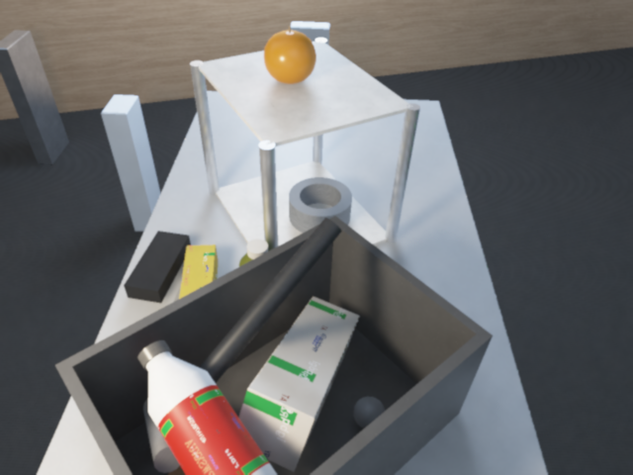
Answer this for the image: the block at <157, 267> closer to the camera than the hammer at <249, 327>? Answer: no
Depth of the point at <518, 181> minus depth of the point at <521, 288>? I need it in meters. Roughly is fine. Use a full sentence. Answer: With the point at <521, 288> set to zero depth, the point at <518, 181> sits at 0.52 m.
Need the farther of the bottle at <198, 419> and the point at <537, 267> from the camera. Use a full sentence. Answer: Comparing how far the bottle at <198, 419> and the point at <537, 267> are from the camera, the farther is the point at <537, 267>.
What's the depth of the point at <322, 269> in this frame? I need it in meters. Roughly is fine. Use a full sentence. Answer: The image puts the point at <322, 269> at a depth of 0.73 m.
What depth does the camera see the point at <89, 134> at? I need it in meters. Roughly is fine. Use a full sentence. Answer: The point at <89, 134> sits 2.66 m from the camera.
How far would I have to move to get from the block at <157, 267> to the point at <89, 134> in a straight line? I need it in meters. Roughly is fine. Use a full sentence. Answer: The distance from the block at <157, 267> to the point at <89, 134> is 2.16 m.
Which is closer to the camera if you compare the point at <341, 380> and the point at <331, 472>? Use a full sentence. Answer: Comparing the point at <341, 380> and the point at <331, 472>, the smaller distance from the camera belongs to the point at <331, 472>.
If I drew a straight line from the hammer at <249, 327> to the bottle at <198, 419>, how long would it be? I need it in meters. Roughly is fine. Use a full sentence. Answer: The hammer at <249, 327> and the bottle at <198, 419> sit about 0.12 m from each other.
